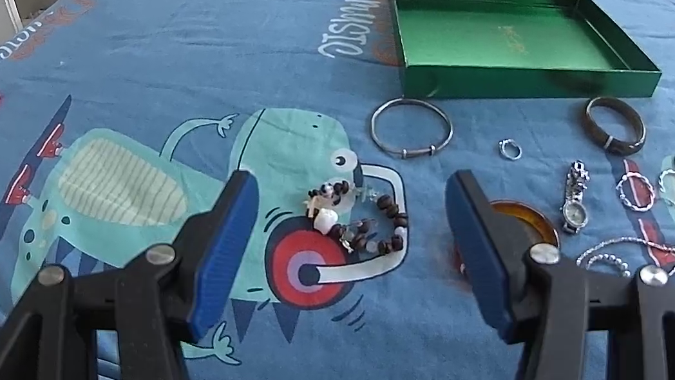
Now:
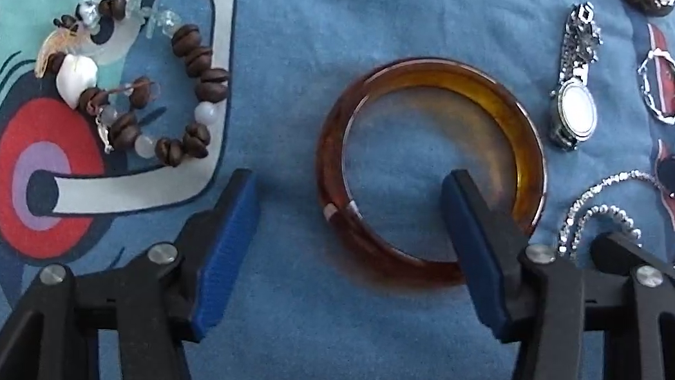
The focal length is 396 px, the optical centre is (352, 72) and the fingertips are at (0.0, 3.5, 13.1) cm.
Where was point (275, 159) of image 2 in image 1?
[432, 250]
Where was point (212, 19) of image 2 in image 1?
[393, 192]
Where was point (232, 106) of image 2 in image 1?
[410, 229]
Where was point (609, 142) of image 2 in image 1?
[598, 227]
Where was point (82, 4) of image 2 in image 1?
[325, 185]
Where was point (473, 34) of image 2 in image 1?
[517, 188]
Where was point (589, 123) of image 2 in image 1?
[583, 220]
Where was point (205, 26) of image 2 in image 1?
[391, 195]
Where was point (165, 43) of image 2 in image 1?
[372, 203]
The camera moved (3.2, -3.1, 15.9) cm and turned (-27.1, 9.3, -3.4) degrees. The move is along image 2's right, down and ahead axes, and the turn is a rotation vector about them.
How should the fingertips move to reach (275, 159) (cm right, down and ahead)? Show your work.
Match in image 1: (432, 250)
Lens distortion: too large to triangulate
Estimated depth ≈ 11.9 cm
Right of the camera = (x - centre x) * depth / focal length = (275 - 352) * 11.9 / 396 = -2.3 cm
Down from the camera = (y - centre y) * depth / focal length = (159 - 72) * 11.9 / 396 = 2.6 cm
Offset = (right, down, depth) - fingertips = (-2.3, 2.6, 11.9) - (0.0, 3.5, 13.1) = (-2.3, -0.9, -1.2) cm
Would closing now pinch that exact spot? maybe
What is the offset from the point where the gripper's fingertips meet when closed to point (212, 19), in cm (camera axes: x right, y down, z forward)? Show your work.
Match in image 1: (393, 192)
Lens distortion: too large to triangulate
Estimated depth ≈ 13.6 cm
Right of the camera ≈ -5.1 cm
Down from the camera ≈ -1.9 cm
Offset = (right, down, depth) - fingertips = (-5.1, -1.9, 13.6) - (0.0, 3.5, 13.1) = (-5.1, -5.4, 0.5) cm
Would closing now pinch that exact spot? no
